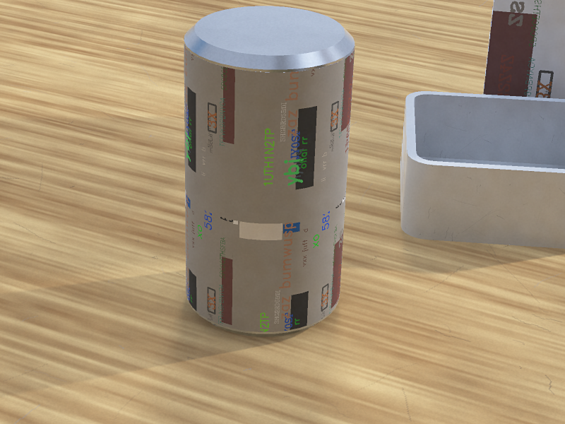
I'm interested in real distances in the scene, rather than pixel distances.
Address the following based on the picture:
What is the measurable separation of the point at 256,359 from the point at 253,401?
0.092 feet

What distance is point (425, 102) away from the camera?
0.64 metres

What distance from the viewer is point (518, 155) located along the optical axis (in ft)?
2.12

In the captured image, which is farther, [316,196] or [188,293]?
[188,293]

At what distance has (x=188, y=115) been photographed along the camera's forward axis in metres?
0.47

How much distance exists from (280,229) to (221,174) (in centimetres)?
3.2

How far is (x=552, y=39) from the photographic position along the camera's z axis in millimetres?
633

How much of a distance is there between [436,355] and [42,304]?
16.7cm

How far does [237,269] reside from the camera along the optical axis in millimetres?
479

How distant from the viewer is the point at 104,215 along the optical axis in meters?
0.59

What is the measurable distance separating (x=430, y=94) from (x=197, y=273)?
0.655ft

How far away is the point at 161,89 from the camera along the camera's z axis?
0.73m

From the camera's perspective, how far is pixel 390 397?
462 millimetres

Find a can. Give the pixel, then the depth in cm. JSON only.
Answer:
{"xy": [265, 167], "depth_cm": 45.6}

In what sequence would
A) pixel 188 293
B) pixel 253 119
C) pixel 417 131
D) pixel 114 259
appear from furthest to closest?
pixel 417 131 > pixel 114 259 > pixel 188 293 > pixel 253 119

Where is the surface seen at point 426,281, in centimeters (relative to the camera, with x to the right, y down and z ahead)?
(6.4, 3.1, 54.0)

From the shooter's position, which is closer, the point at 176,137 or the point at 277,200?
the point at 277,200

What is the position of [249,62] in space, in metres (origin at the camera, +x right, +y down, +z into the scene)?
(-0.012, -0.054, 0.439)
